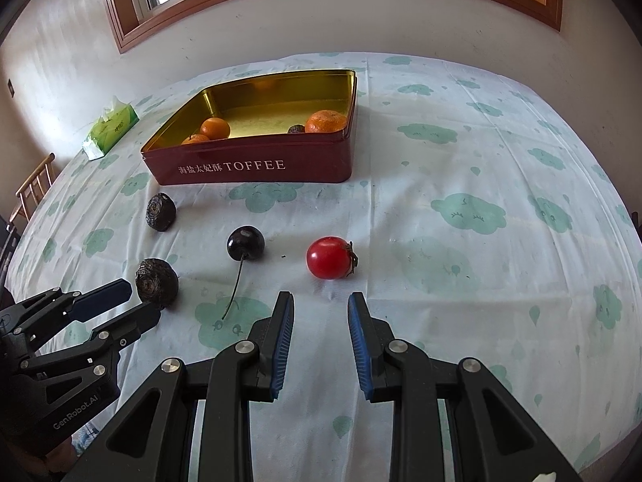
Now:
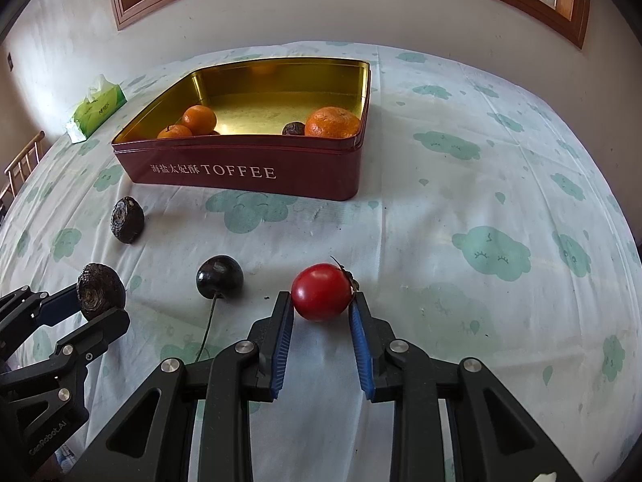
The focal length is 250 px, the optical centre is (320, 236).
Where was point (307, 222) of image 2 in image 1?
[312, 200]
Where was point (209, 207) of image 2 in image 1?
[232, 196]
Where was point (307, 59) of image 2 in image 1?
[303, 73]
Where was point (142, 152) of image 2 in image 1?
[170, 156]
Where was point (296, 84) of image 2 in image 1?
[295, 95]
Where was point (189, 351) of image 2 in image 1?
[221, 305]
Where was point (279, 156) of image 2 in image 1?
[287, 150]
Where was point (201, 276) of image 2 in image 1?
[231, 242]
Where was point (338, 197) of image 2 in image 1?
[336, 180]
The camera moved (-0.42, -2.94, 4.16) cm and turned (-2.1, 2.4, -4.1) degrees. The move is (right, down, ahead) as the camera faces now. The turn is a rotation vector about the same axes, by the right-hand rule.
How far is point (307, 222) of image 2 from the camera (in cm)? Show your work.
In image 1: (312, 200)
Lens distortion: small
Without the rotation = (312, 200) rotated by (2.1, -2.4, 4.1) degrees = (304, 190)
Disparity in y = 190 - 222 = -32 px
Pixels from centre = 190 - 236 = -46 px
Depth = (focal length * move down - pixels from centre * move ahead) / disparity = (250 * (-2.94) - (-46) * 4.16) / (-32) = (-735 - (-191.36)) / (-32) = -543.64 / (-32) = 17.0 cm
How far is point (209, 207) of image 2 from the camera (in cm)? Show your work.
In image 1: (232, 196)
Lens distortion: too large to triangulate
Depth ≈ 17.7 cm
